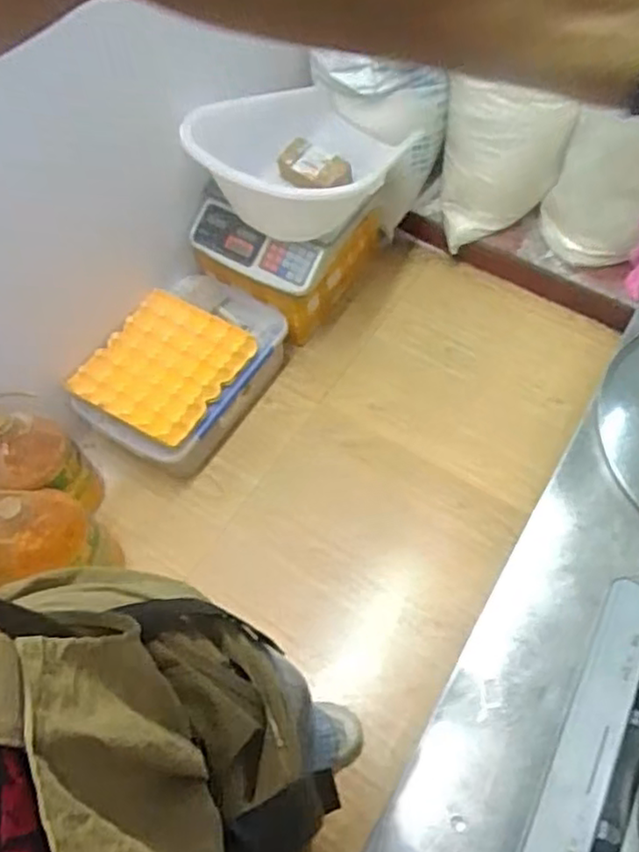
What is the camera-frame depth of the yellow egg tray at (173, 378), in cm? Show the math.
Edge pixels: (207, 311), (117, 421)
Real size parallel to the image plane ≈ 29.6 cm
Size in pixels = sqrt((207 - 117)^2 + (421 - 311)^2) = 142 px
Focal length ≈ 700 px
Depth = focal length * real size / size in pixels = 700 * 29.6 / 142 = 145.9 cm
